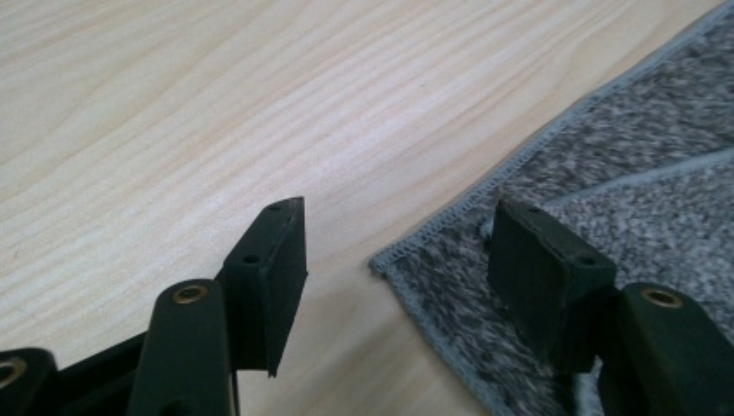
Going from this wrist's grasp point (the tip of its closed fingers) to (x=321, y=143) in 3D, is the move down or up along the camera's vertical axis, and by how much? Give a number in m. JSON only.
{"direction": "up", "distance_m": 0.033}

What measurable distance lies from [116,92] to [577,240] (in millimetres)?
174

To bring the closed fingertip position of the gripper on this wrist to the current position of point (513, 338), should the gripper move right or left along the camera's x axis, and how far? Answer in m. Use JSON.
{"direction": "right", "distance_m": 0.037}

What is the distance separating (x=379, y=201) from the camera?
0.138 metres

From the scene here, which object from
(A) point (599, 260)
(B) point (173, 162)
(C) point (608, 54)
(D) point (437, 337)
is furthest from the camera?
(C) point (608, 54)

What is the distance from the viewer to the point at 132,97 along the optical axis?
153 mm

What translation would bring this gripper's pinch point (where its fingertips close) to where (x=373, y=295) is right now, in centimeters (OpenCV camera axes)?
(-0.8, 2.2, 1.2)

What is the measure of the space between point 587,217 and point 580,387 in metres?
0.059

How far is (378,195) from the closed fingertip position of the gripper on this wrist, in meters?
0.029

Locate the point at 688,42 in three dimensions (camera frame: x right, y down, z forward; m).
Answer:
(0.144, -0.074, 0.167)

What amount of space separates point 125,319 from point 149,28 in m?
0.126

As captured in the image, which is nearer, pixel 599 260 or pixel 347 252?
pixel 599 260

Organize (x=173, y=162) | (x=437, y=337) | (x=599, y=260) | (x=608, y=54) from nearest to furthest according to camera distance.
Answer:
(x=599, y=260), (x=437, y=337), (x=173, y=162), (x=608, y=54)

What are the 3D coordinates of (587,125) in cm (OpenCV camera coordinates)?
(8.9, -3.3, 15.0)

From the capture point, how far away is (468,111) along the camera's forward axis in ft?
0.501

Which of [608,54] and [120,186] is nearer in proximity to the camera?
[120,186]

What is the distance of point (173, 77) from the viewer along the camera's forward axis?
15.7cm

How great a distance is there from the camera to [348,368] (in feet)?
0.385

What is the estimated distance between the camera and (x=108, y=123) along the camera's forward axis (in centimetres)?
14.8

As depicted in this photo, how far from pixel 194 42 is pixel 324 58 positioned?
0.058 metres

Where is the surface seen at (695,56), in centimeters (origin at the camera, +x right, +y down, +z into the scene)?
(14.4, -6.7, 16.4)

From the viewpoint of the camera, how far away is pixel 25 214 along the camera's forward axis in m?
0.134

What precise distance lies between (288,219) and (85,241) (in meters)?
0.092

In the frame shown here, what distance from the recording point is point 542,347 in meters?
0.077

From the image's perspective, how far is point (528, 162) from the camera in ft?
0.472

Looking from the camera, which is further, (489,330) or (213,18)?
(213,18)

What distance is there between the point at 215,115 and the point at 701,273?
187 mm
